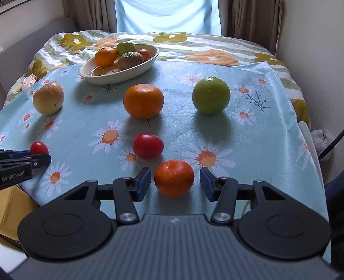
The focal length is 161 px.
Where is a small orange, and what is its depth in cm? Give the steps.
Pixel: (174, 178)
Opposite edges: (154, 178), (194, 178)
Apparent size = 194 - 154 = 40 px
Real size: about 3.3 cm
Distance = focal length * real size / apparent size = 161 * 3.3 / 40 = 13.3 cm
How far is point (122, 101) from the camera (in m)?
0.27
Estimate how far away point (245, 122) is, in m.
0.22
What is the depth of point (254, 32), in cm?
110.8
